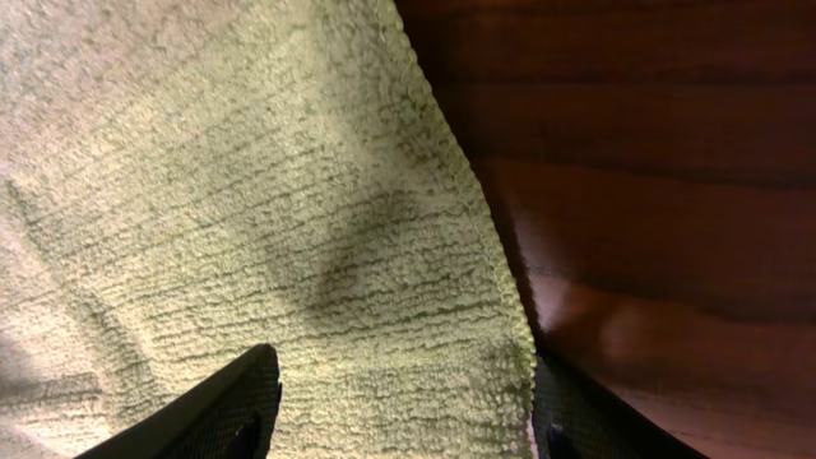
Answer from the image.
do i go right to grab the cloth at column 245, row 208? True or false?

false

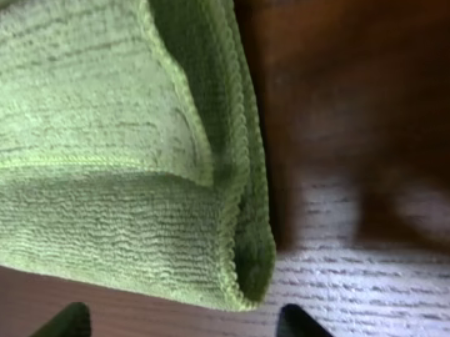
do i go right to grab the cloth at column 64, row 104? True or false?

false

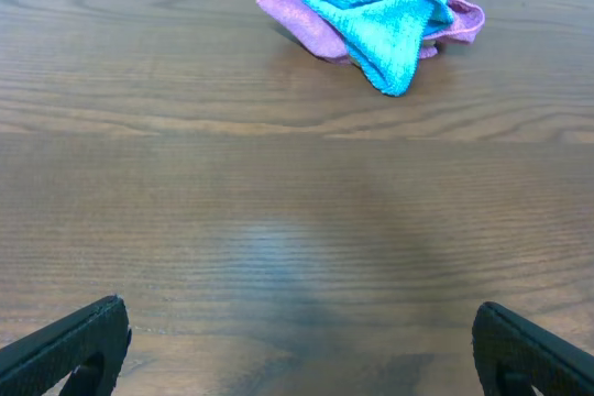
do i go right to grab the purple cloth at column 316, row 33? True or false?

true

